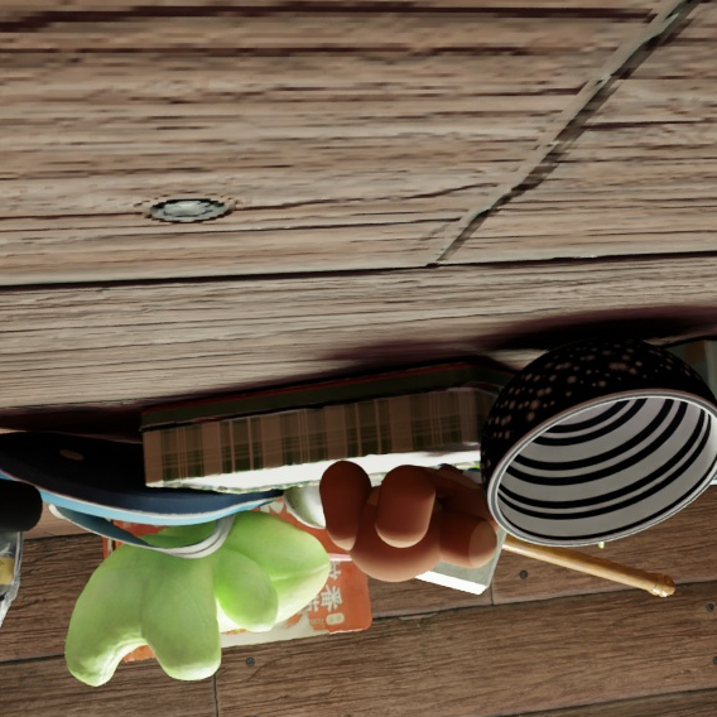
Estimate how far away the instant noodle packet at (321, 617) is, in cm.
98.5
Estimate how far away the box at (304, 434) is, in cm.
65.9
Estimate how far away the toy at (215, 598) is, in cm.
83.3
